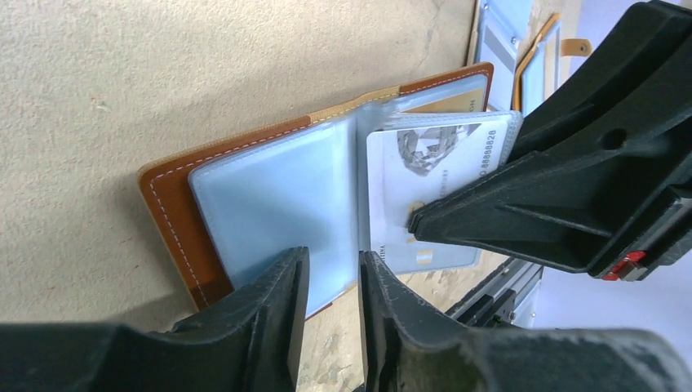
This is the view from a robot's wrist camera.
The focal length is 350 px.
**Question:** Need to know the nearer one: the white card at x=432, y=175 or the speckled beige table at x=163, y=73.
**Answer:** speckled beige table

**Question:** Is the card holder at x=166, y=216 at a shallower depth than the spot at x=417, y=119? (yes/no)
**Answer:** yes

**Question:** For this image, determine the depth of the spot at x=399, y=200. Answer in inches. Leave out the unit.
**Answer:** 5.9

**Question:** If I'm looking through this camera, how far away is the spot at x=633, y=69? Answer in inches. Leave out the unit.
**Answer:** 5.1

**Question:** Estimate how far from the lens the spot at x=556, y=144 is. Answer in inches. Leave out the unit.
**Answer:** 5.4

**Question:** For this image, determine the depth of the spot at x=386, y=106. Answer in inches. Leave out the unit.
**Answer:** 5.2

